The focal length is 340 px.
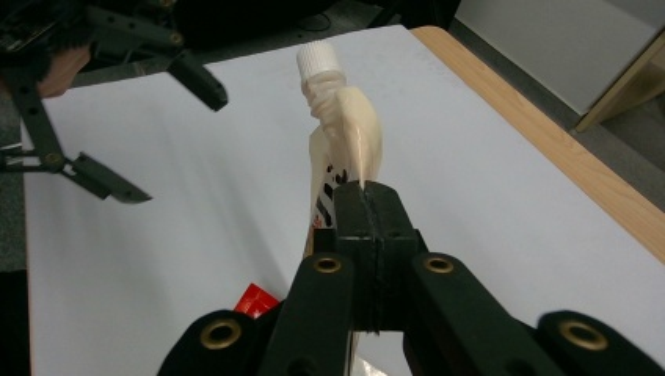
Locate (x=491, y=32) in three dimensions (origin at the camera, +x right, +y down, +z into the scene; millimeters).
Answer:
(686, -669, 1454)

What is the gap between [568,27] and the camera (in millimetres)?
1199

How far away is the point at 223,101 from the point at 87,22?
0.266 feet

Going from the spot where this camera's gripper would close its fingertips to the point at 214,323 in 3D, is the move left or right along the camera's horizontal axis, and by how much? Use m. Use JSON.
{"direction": "left", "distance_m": 0.029}

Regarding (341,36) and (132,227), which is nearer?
(132,227)

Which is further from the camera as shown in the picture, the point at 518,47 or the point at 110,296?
the point at 518,47

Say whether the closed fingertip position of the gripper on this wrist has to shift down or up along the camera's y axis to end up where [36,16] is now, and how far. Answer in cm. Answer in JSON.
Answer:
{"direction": "up", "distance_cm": 9.1}

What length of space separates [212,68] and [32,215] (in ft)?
0.81

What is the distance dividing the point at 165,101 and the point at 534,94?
146.9 centimetres

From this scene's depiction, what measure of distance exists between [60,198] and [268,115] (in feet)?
0.70

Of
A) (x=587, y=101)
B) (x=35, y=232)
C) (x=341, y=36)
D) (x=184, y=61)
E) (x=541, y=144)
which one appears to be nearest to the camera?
(x=184, y=61)

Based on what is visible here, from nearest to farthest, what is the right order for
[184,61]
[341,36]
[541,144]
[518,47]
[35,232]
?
[184,61], [35,232], [541,144], [341,36], [518,47]

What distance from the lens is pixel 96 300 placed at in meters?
0.26

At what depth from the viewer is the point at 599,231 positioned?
1.085 feet

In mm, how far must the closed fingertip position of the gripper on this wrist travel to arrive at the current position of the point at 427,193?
245

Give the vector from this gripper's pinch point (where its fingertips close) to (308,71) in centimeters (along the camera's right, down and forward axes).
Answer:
(-1.7, -4.8, 0.8)

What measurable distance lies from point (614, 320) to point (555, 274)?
0.169 ft

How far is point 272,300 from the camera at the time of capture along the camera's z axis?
254mm

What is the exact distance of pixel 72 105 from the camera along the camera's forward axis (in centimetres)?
37.1

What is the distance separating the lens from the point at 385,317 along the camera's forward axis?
0.08 metres

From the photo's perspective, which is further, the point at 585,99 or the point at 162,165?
the point at 585,99

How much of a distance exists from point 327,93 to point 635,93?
1.69m

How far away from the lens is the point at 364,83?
1.425 ft

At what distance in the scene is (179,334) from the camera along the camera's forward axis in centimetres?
24.7

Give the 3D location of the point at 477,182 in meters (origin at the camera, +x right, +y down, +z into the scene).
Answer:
(0.152, -0.005, 0.354)

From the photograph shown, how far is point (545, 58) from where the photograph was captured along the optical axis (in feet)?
4.31

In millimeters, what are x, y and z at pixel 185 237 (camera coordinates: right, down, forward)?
(-126, 43, 293)
